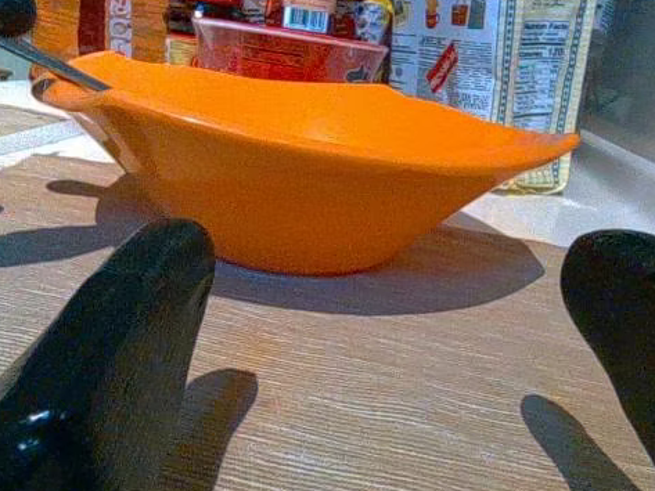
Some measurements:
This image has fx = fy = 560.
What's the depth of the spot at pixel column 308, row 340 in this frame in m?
Approx. 0.154 m.
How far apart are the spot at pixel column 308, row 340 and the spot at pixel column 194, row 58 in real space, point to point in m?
Approx. 0.331 m.
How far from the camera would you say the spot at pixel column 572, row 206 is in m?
Approx. 0.368 m.
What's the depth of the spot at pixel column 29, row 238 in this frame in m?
Approx. 0.193 m.
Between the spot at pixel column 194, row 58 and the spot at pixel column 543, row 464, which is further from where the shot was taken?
The spot at pixel column 194, row 58.
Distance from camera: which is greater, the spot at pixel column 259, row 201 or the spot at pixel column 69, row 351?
The spot at pixel column 259, row 201.
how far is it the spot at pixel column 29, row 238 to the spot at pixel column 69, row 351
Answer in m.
Approx. 0.150 m.
